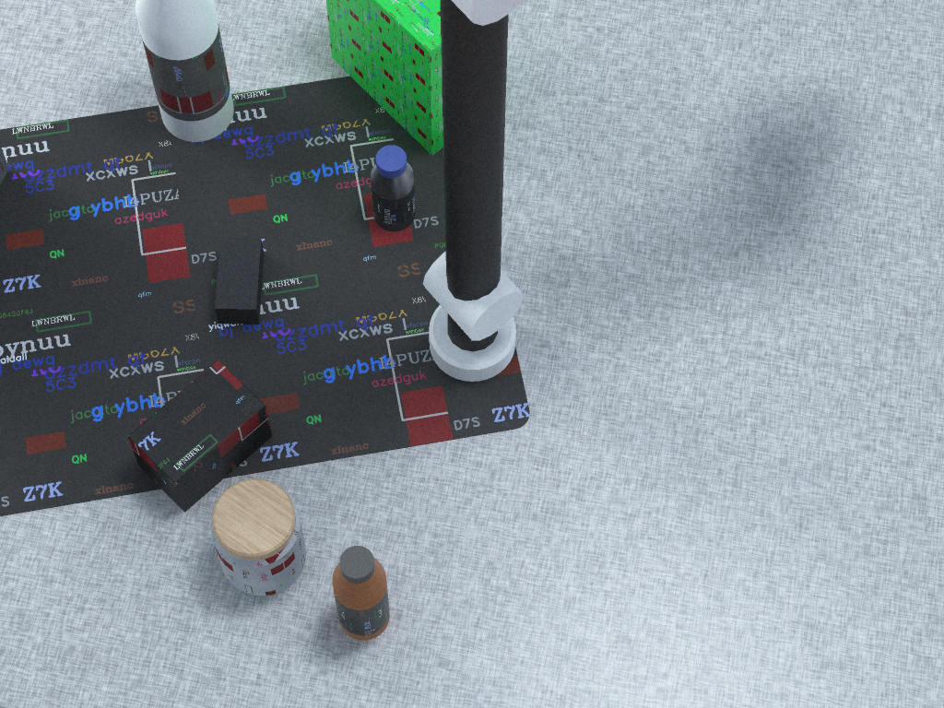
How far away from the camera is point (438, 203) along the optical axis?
2023 mm

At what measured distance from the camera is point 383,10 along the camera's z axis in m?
1.902

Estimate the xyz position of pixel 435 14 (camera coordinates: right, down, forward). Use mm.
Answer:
(-35, -327, 1896)

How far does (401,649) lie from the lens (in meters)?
1.819

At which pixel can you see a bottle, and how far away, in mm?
(360, 594), 1720 mm

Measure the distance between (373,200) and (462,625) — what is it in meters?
0.440

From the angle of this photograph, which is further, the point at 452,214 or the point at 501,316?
the point at 501,316

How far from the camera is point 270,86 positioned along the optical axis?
2085mm

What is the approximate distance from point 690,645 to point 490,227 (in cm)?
44.0

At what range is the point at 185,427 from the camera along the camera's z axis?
1.832 meters

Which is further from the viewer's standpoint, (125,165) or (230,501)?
(125,165)

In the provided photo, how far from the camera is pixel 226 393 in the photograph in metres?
1.847

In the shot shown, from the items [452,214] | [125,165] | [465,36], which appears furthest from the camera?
[125,165]

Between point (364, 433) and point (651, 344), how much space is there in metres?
0.299

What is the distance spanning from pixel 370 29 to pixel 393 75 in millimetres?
56

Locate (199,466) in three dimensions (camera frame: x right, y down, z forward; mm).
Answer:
(-252, 104, 1823)

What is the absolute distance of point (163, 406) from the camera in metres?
1.841

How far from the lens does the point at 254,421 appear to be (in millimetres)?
1850
